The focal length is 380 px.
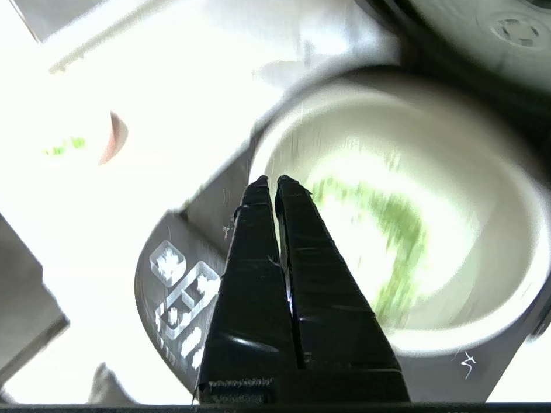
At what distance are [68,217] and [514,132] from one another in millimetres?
493

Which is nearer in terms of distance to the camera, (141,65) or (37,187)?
(37,187)

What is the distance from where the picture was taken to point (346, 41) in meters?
0.553

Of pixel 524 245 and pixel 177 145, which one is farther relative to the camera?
pixel 177 145

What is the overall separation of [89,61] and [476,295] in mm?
611

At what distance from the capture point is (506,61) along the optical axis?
0.274m

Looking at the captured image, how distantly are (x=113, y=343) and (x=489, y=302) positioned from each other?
36.2cm

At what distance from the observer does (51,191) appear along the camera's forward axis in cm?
47.8

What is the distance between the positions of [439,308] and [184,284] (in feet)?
0.737

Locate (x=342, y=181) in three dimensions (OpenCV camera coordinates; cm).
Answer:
(7.2, -2.7, 42.0)

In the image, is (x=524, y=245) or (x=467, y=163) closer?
(x=524, y=245)

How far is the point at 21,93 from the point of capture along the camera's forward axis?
0.544m

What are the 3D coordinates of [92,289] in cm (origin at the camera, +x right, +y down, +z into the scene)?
(-21.6, 9.8, 42.1)

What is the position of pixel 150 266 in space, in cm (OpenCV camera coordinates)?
(-8.7, 4.1, 25.2)

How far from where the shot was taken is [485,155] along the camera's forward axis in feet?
1.076

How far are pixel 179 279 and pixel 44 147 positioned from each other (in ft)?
1.272

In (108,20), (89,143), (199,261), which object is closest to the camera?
(199,261)

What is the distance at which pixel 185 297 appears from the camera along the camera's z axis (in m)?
0.242

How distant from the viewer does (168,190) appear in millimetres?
484

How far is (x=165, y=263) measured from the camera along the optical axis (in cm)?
25.1

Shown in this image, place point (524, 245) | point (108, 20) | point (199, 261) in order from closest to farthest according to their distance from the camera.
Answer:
point (199, 261) → point (524, 245) → point (108, 20)

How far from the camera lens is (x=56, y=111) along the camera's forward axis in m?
0.524

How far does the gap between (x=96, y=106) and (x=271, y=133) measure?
0.302m
